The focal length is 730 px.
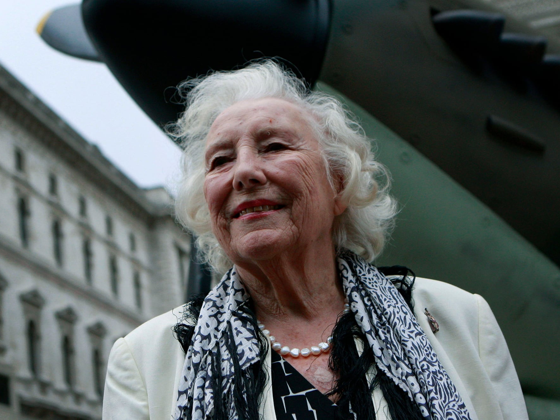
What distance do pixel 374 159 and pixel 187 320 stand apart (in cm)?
141

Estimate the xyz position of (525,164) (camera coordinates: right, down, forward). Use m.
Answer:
(1.10, -0.21, 3.29)

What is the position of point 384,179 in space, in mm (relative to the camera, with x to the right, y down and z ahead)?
(431, -125, 3008)

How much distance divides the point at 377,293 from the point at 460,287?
124 cm

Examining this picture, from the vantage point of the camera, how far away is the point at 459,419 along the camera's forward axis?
5.47 feet

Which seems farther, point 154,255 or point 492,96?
point 154,255

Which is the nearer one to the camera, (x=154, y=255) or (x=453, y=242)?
(x=453, y=242)

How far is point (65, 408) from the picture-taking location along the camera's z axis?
1043 inches

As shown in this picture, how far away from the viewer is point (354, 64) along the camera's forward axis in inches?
125

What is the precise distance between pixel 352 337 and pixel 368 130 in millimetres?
1460

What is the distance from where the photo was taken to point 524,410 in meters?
1.84

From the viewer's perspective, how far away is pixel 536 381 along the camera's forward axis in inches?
112

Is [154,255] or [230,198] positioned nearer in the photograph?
[230,198]

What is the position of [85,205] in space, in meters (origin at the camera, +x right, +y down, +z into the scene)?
(-8.95, -0.21, 33.42)

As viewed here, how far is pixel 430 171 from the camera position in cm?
312

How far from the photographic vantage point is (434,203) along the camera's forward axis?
9.97ft

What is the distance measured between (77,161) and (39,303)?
793 cm

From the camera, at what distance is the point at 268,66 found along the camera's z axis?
2.34 metres

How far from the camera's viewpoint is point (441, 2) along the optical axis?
340 cm

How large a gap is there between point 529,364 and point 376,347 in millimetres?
1377

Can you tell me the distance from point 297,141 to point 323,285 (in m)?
0.40

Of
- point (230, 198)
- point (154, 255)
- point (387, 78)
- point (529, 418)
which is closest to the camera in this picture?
point (230, 198)

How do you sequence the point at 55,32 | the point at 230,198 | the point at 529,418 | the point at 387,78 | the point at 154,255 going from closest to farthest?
the point at 230,198, the point at 529,418, the point at 387,78, the point at 55,32, the point at 154,255
